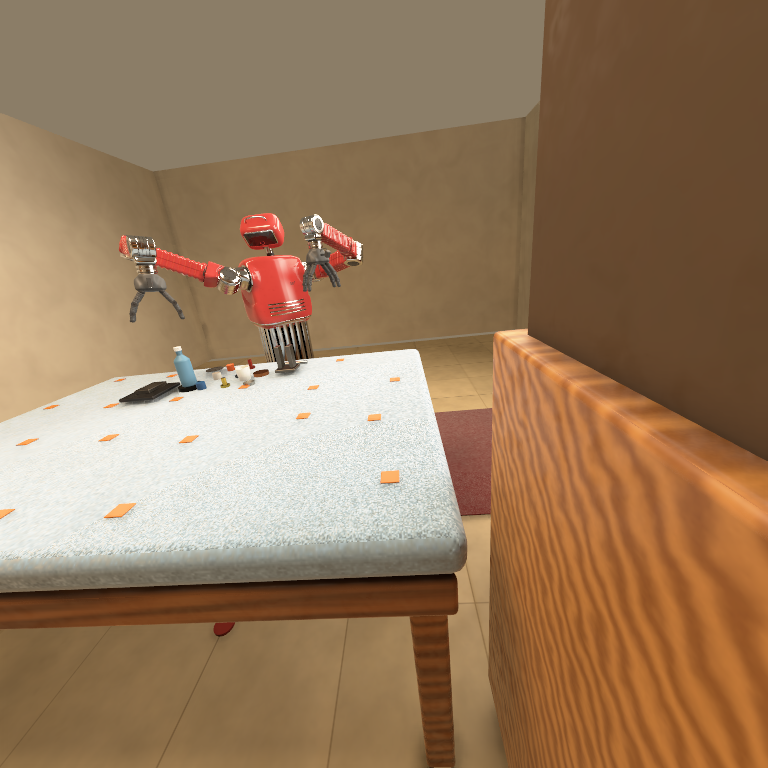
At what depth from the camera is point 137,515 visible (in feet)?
1.903

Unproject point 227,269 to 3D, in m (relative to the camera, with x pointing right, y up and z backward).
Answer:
(-0.740, 0.541, -1.472)

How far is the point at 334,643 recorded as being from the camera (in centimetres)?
103.0

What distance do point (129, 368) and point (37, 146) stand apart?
2.195 m

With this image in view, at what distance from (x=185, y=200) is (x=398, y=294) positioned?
130.38 inches

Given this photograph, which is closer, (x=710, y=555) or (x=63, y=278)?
(x=710, y=555)

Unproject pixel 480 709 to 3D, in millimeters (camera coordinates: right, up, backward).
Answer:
(261, -880, -842)

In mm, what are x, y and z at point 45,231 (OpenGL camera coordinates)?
(-3179, 1432, -2924)

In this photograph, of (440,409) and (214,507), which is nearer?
(214,507)

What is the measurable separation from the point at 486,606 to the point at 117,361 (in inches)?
169.58

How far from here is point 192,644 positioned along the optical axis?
42.31 inches

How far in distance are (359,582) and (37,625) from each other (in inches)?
23.26

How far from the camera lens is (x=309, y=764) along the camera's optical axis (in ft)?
2.563

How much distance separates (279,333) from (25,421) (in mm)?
1004

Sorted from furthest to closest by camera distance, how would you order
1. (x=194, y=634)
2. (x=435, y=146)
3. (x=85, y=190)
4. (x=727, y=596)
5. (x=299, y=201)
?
(x=299, y=201), (x=435, y=146), (x=85, y=190), (x=194, y=634), (x=727, y=596)

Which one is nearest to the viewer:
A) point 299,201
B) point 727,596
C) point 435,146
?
point 727,596

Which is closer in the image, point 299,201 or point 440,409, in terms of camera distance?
point 440,409

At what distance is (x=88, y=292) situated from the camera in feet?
10.755

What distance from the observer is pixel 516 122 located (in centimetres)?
397.6

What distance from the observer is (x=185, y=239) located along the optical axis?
4621 mm

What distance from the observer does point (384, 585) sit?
1.601 feet

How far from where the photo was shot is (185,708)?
2.994 ft

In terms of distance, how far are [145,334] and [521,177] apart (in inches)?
210.03
